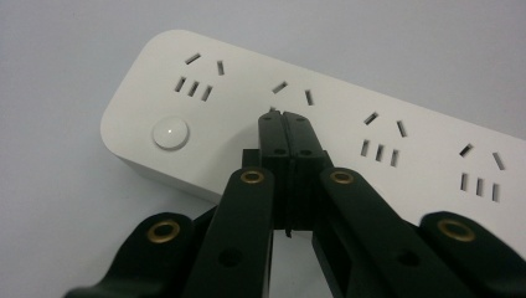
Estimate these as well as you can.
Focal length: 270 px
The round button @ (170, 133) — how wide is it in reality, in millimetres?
14 millimetres
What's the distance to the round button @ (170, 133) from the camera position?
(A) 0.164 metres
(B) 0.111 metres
(B) 0.111 metres
